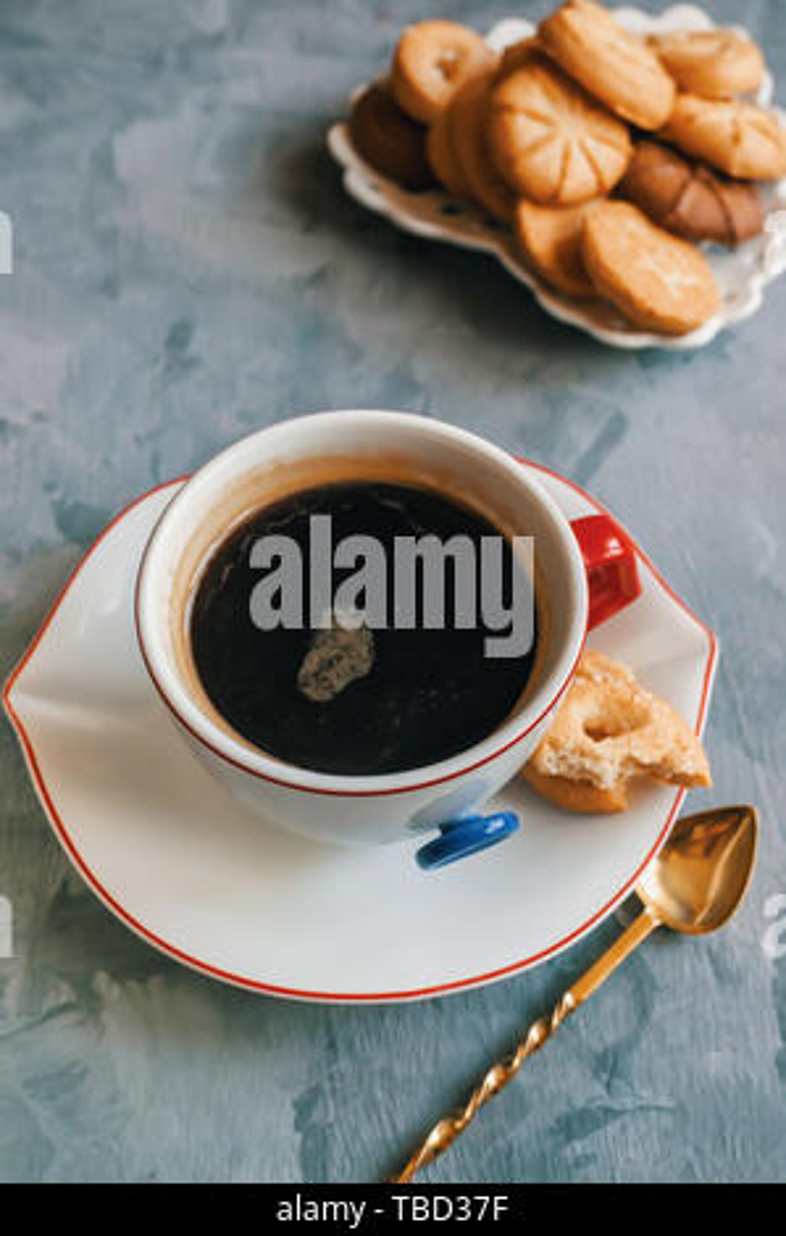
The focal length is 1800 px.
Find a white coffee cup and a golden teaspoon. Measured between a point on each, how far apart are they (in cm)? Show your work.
White coffee cup: at (374, 453), depth ≈ 38.5 cm
Golden teaspoon: at (671, 903), depth ≈ 39.4 cm
Gap across the image ≈ 11.7 cm
Depth gap = 39.4 - 38.5 = 0.9 cm
Straight-line distance = sqrt(gap across the image^2 + depth gap^2) = sqrt(11.7^2 + 0.9^2) = 11.7 cm
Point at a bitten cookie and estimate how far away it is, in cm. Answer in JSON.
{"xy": [613, 742], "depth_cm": 37.5}
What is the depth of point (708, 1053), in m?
0.385
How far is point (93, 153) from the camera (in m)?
0.520
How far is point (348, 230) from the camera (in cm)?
51.1
